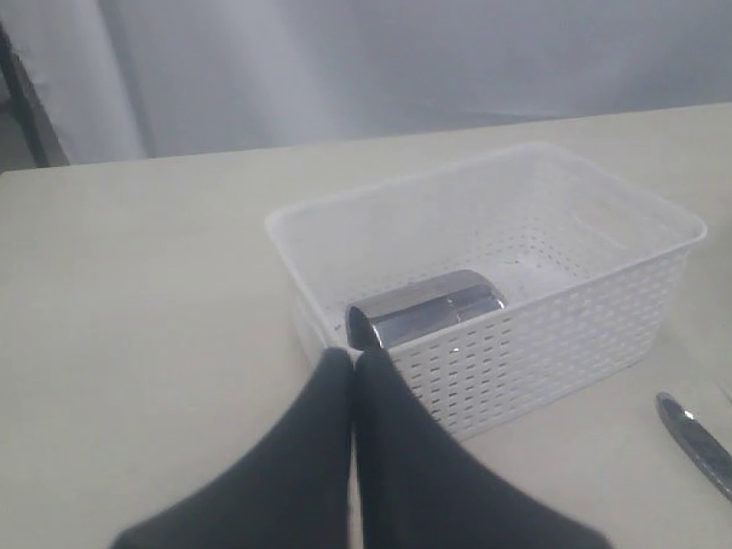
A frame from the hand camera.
Q1. Any idea how far the steel cup near (x=433, y=306) is from the basket near (x=543, y=342)?
a. 4.7 centimetres
b. 7.1 centimetres
A1. b

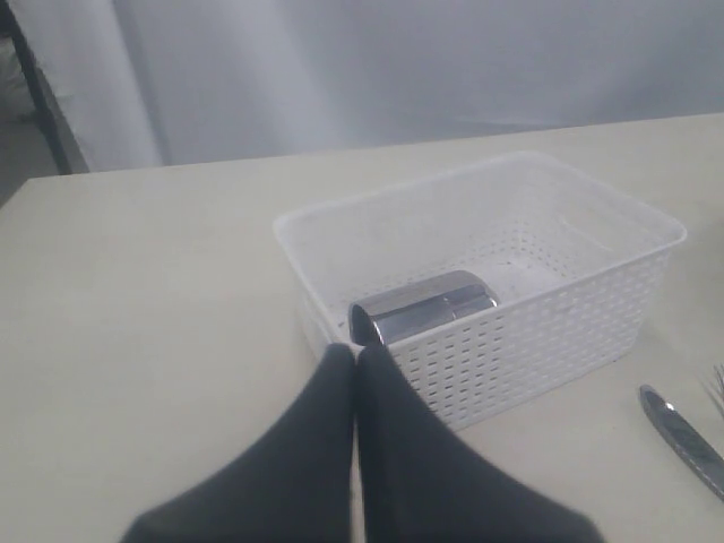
Q2. Any idea how far the white basket near (x=567, y=329) is from the steel cup near (x=436, y=303)?
a. 4.3 centimetres
b. 2.4 centimetres
c. 1.3 centimetres
d. 7.7 centimetres
A2. d

